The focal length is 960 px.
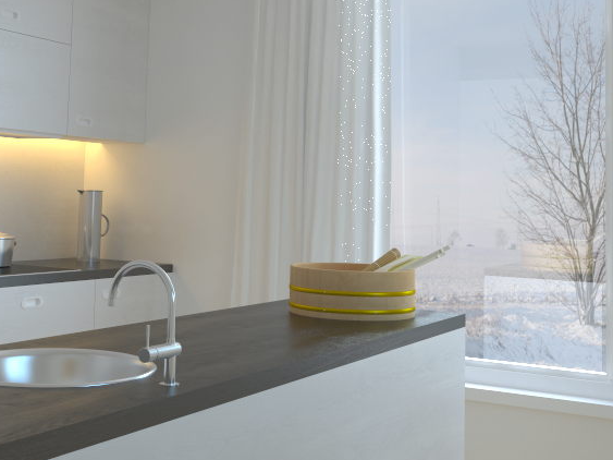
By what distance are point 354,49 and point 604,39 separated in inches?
40.8

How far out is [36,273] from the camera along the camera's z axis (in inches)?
156

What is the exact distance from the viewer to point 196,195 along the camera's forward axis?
4.72 m

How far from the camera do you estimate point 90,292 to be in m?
4.23

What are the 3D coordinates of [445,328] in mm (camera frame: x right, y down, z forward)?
(403, 282, 2904)

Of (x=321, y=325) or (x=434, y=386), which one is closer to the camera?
(x=321, y=325)

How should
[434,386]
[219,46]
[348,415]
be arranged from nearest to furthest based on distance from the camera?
1. [348,415]
2. [434,386]
3. [219,46]

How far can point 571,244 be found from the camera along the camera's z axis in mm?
4029

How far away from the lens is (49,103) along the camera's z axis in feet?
13.8

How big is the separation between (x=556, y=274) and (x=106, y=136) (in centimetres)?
214

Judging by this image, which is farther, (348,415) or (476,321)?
(476,321)

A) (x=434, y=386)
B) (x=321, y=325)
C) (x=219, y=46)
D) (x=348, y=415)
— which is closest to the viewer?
(x=348, y=415)

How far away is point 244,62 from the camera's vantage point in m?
4.59

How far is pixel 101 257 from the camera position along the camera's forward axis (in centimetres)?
499

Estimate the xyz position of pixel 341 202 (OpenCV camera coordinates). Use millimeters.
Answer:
(151, -124, 4262)

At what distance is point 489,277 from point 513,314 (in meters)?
0.18

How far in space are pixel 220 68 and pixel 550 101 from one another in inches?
61.9

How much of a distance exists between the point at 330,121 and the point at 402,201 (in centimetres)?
48

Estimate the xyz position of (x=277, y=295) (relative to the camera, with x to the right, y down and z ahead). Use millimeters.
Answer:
(-136, 294, 4422)

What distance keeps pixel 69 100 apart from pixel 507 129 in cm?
195

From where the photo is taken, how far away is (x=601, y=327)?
3.99m

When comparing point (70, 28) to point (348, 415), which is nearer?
point (348, 415)

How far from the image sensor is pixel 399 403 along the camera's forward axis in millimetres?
2581
